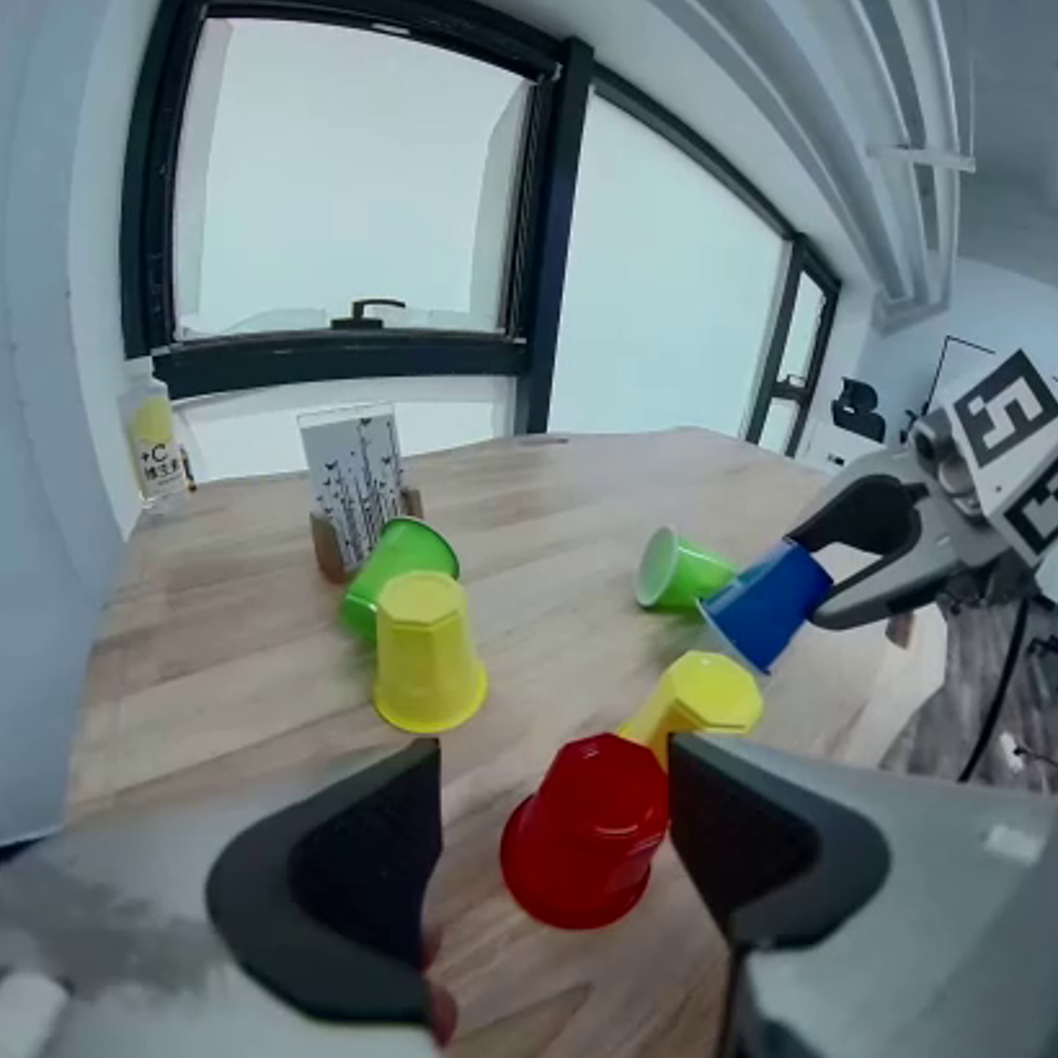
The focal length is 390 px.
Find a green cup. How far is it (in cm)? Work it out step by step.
Location: (411, 548)
Opposite edges: (341, 611), (440, 536)
Span in the image = sqrt((440 - 341)^2 + (611 - 536)^2) = 124 px
Real span ≈ 8.8 cm
Depth = focal length * real span / span in the image = 390 * 8.8 / 124 = 27.7 cm
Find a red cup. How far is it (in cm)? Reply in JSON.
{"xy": [576, 845], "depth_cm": 10.9}
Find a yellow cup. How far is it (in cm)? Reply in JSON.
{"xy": [427, 679], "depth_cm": 20.2}
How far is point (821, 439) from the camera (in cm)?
123.1
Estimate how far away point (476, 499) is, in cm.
50.4
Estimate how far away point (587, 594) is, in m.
0.351
